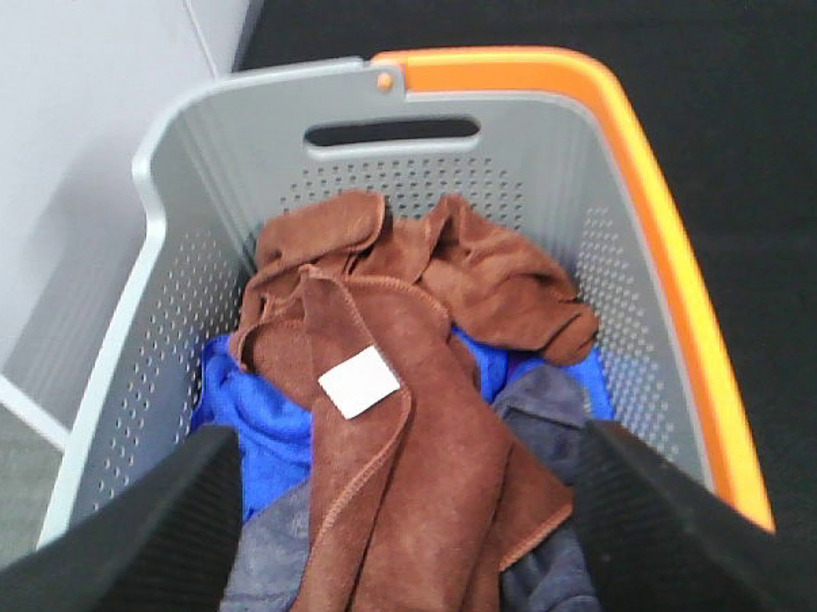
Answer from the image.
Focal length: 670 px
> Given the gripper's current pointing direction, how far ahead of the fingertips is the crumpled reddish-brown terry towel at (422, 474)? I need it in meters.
I'd say 0.175 meters.
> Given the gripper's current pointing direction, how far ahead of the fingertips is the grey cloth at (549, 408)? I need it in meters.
I'd say 0.231 meters.
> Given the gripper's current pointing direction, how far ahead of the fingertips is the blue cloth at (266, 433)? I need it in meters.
I'd say 0.224 meters.
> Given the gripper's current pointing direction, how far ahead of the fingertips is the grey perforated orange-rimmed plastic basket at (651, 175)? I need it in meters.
I'd say 0.210 meters.
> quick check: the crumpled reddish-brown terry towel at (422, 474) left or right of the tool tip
That's right.
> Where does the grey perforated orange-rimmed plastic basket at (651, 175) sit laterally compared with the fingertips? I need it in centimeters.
About 11.8 centimeters right, I think.
